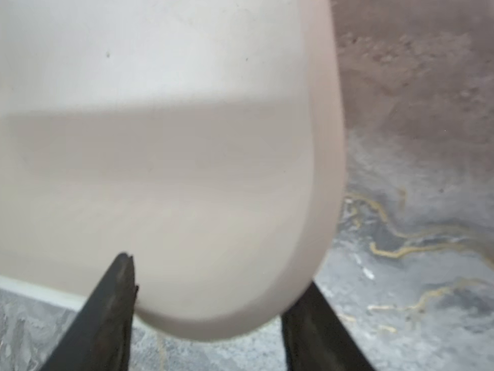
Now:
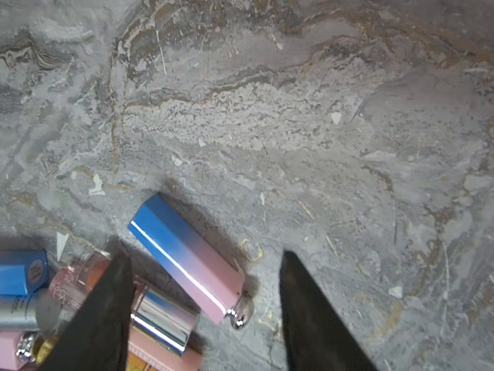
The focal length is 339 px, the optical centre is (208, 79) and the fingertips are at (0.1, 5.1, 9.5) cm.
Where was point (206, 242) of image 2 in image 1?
out of view
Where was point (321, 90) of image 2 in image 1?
[443, 355]
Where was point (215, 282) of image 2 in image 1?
out of view
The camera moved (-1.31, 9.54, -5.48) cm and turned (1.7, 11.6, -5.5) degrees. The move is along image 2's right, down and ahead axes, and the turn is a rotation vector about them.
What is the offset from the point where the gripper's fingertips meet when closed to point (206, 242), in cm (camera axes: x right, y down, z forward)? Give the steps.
Match in image 1: out of view, so can't triangulate
Depth ~ 19.8 cm
Right of the camera ~ -0.1 cm
Down from the camera ~ 8.9 cm
Offset = (right, down, depth) - fingertips = (-0.1, 8.9, 19.8) - (0.1, 5.1, 9.5) = (-0.2, 3.8, 10.3) cm
Between the fingers? no
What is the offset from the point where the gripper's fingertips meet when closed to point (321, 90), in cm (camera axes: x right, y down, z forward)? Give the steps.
Match in image 1: (443, 355)
Lens distortion: small
Corrected for the turn = (443, 355) rotated by (-1.7, -11.6, 5.5) degrees = (333, 359)
Disparity in y = 359 - 90 = 269 px
Pixels from centre = 359 - 79 = 280 px
Depth = (focal length * move down - pixels from centre * move ahead) / disparity = (339 * 9.54 - 280 * (-5.48)) / 269 = (3234.06 - (-1534.4)) / 269 = 4768.46 / 269 = 17.7 cm
Right of the camera = (x - centre x) * depth / focal length = (321 - 208) * 17.7 / 339 = 5.9 cm
Down from the camera = (y - centre y) * depth / focal length = (90 - 79) * 17.7 / 339 = 0.6 cm
Offset = (right, down, depth) - fingertips = (5.9, 0.6, 17.7) - (0.1, 5.1, 9.5) = (5.8, -4.5, 8.2) cm
Between the fingers? no
